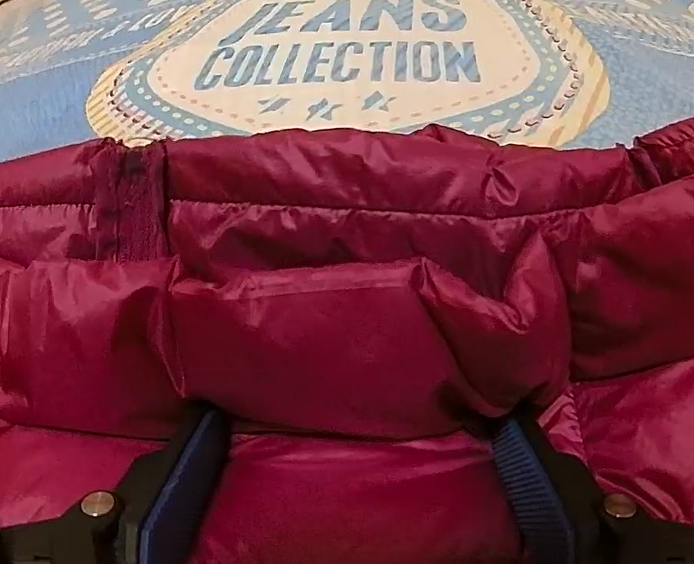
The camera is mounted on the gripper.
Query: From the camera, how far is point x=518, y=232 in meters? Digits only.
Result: 0.100
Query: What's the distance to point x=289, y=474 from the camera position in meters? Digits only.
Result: 0.099
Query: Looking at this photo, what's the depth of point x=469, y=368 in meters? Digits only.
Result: 0.094
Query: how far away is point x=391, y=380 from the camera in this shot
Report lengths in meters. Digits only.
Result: 0.096
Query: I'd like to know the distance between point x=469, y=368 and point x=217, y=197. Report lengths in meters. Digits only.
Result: 0.069
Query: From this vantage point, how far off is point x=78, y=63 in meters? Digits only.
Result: 0.310
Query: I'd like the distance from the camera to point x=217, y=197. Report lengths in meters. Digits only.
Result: 0.108
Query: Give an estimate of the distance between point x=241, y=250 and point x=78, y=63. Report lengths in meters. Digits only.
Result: 0.332
